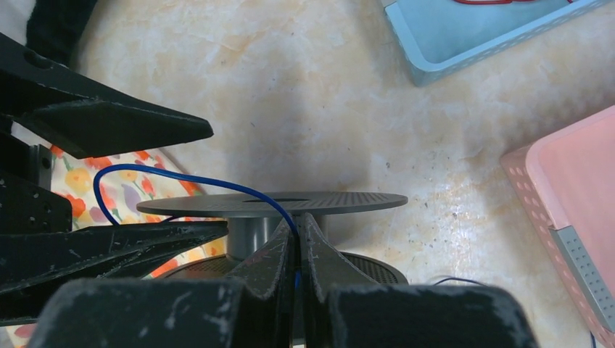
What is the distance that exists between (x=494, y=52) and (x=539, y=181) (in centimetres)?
13.5

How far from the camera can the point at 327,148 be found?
0.344 meters

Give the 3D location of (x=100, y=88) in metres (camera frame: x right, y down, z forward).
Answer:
(-0.095, -0.040, 0.142)

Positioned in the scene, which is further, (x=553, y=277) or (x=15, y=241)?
(x=553, y=277)

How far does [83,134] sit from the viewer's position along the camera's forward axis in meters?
0.155

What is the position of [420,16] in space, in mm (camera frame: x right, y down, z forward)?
(116, -165, 322)

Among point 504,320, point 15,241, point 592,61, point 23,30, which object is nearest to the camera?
point 504,320

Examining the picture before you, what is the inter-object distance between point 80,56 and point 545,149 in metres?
0.555

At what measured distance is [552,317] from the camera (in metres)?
0.300

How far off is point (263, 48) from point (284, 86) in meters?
0.052

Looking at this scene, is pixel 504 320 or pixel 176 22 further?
pixel 176 22

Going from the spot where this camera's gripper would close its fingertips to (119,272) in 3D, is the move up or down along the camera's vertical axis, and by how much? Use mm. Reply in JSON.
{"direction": "down", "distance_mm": 25}

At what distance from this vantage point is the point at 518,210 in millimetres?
306

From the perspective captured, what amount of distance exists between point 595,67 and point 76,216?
584 mm

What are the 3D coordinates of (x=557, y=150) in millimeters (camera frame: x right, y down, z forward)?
(239, -25, 297)

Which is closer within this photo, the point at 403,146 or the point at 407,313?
the point at 407,313

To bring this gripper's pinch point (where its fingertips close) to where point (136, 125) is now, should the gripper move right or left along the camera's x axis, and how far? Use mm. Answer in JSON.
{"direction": "left", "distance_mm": 83}

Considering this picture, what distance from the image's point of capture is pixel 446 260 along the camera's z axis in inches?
12.58

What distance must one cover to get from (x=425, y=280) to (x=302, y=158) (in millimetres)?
182

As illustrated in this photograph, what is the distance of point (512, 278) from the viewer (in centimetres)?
30.7

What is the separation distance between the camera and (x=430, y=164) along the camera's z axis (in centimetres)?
32.3

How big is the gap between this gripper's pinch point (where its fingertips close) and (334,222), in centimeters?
19.8

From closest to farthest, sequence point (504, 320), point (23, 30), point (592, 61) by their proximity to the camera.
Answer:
point (504, 320), point (592, 61), point (23, 30)

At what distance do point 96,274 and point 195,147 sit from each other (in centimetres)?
25.5

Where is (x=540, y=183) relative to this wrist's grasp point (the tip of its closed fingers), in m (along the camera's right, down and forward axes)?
(0.175, -0.015, 0.079)

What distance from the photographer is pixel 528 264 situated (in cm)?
30.5

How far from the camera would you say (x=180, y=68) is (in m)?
0.379
